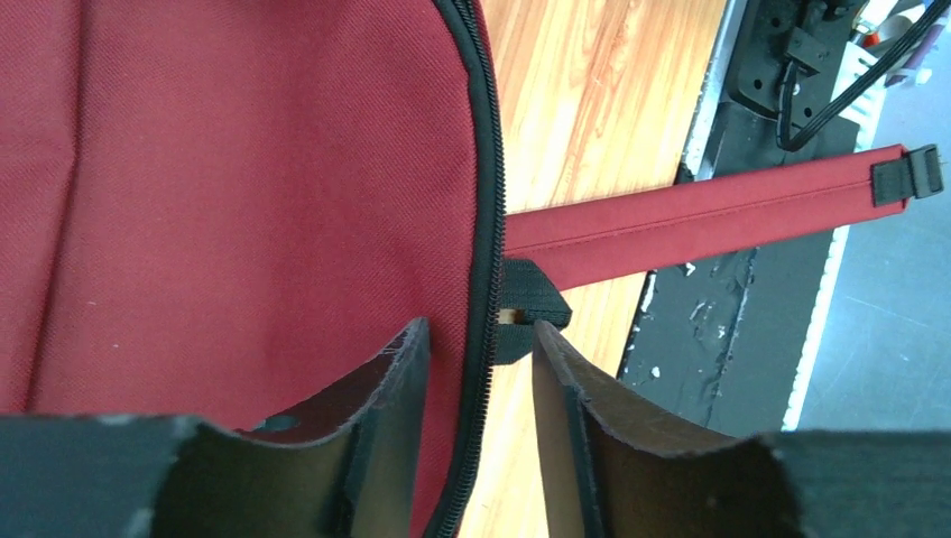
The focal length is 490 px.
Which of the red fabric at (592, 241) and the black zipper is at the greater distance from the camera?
The red fabric
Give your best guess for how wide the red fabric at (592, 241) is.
0.042 metres
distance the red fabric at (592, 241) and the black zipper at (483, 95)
0.129 metres
